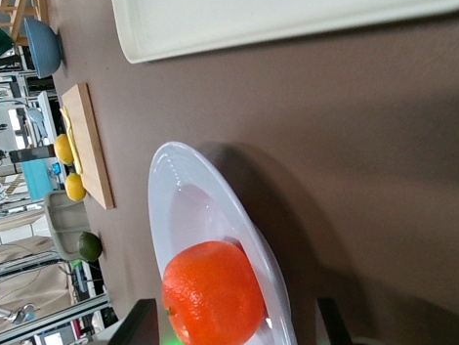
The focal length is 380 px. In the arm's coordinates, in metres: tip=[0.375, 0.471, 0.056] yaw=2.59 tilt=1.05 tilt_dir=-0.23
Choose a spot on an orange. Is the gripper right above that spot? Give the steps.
Orange: pixel (214, 304)
Where the gripper would land: (280, 292)
Error right in the image ≈ -0.042 m
Error up in the image ≈ -0.031 m
Image right, in the arm's axes = (cos(yaw), sin(yaw)) = (cos(2.59), sin(2.59)) = (-0.852, 0.524)
Image up, in the arm's axes = (-sin(yaw), cos(yaw)) = (-0.524, -0.852)
Move = error right · image right + error up · image up = -0.042 · (-0.852, 0.524) + (-0.031) · (-0.524, -0.852) = (0.052, 0.004) m
Target = tip + move = (0.375, 0.471) + (0.052, 0.004) = (0.427, 0.475) m
Distance to move = √(0.052² + 0.004²) = 0.052 m
Lined up (within 0.02 m)? 0.052 ≥ 0.02, so no
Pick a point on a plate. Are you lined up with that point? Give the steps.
Plate: pixel (194, 207)
Where the gripper would land: (280, 292)
Error right in the image ≈ -0.134 m
Error up in the image ≈ -0.017 m, ignoring height (the point only appears above the landing spot because of the viewpoint)
Image right, in the arm's axes = (cos(yaw), sin(yaw)) = (cos(2.59), sin(2.59)) = (-0.852, 0.524)
Image up, in the arm's axes = (-sin(yaw), cos(yaw)) = (-0.524, -0.852)
Move = error right · image right + error up · image up = -0.134 · (-0.852, 0.524) + (-0.017) · (-0.524, -0.852) = (0.123, -0.056) m
Target = tip + move = (0.375, 0.471) + (0.123, -0.056) = (0.498, 0.415) m
Distance to move = √(0.123² + (-0.056)²) = 0.135 m
Lined up (within 0.02 m)? 0.135 ≥ 0.02, so no
